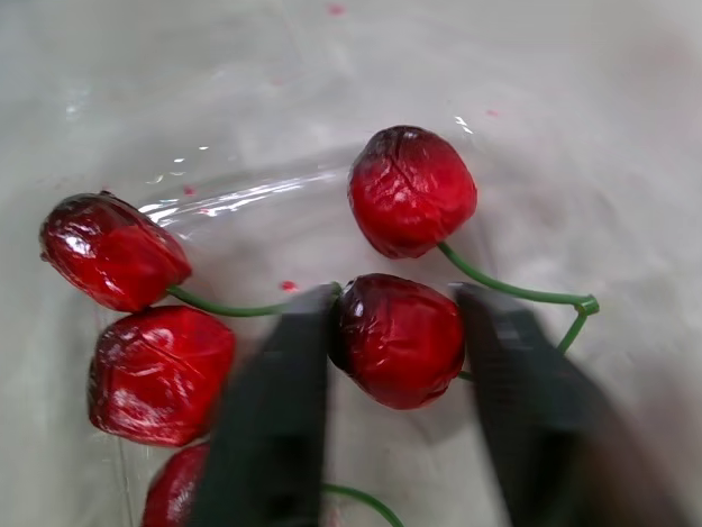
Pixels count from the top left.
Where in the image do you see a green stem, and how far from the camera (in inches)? (535, 296), 4.3 inches
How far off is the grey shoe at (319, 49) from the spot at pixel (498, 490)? no grey shoe visible
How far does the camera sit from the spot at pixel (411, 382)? about 3.3 inches
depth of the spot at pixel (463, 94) about 5.0 inches
